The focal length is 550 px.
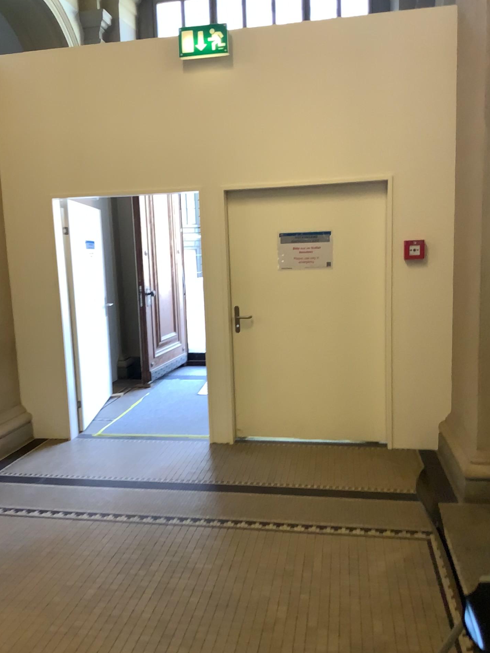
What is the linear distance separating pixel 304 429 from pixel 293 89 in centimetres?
258

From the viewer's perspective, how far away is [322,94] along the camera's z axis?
12.8ft

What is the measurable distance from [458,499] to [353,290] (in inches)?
64.6

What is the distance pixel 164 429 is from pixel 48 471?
112cm

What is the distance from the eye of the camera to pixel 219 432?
4.39 metres

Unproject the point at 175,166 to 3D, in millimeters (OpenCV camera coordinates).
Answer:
(-532, -1218, 4155)

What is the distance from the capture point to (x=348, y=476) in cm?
369

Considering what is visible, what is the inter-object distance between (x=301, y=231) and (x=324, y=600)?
2609 mm

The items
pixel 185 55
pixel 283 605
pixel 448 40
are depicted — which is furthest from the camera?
pixel 185 55

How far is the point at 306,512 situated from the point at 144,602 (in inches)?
44.3

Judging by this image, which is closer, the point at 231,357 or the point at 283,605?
the point at 283,605

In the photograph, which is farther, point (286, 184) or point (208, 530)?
point (286, 184)

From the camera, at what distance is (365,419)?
4297 mm

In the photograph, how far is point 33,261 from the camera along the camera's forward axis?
176 inches

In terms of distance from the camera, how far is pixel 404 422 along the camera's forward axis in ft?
13.6

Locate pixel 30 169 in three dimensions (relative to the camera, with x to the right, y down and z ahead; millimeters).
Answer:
(-1722, -1264, 4382)

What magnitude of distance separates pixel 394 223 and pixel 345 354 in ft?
3.46

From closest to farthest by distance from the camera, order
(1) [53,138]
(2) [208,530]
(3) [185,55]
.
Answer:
(2) [208,530], (3) [185,55], (1) [53,138]

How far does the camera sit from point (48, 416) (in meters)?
4.64

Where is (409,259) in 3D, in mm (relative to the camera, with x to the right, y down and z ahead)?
(1191, -483, 3950)

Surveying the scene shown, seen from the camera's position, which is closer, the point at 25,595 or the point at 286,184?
the point at 25,595

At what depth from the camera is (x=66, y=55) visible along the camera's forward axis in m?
4.22

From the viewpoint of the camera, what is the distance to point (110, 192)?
4285 millimetres
